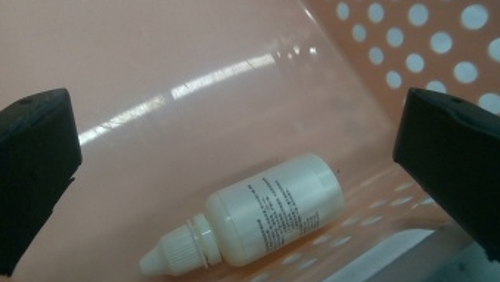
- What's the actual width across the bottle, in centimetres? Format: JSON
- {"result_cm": 3.0}
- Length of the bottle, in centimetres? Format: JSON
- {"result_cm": 8.7}
